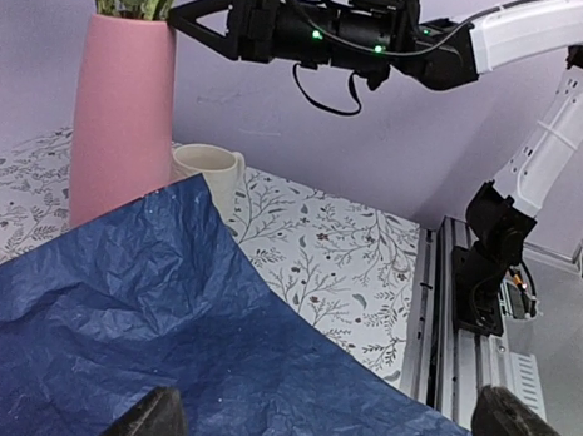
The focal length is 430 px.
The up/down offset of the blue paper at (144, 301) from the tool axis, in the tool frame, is 172 mm down.
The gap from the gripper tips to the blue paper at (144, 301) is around 347 mm.
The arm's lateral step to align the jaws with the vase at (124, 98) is 188 mm left.
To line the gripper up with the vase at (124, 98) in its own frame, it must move 15 mm up.
